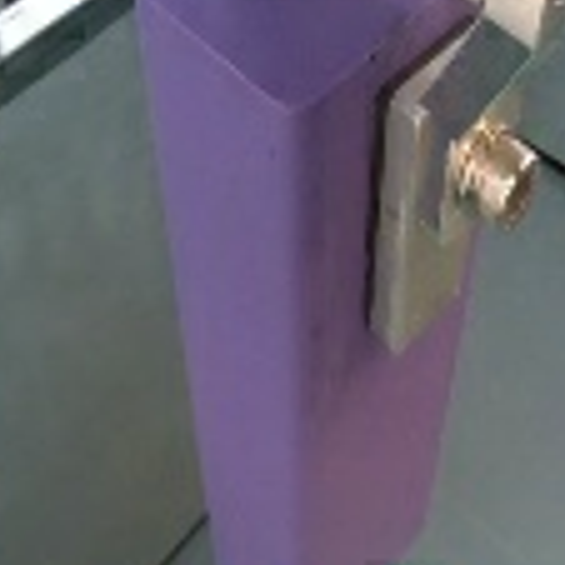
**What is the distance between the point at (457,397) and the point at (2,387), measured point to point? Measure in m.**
The distance is about 0.285 m.

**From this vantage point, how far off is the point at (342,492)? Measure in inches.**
Depth: 7.4 in.

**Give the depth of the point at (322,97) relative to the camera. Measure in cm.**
About 12.3 cm from the camera.

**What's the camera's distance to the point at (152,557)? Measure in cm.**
Its depth is about 44.9 cm.

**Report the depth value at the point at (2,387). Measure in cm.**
Around 40.9 cm.

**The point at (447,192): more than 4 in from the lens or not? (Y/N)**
Y.

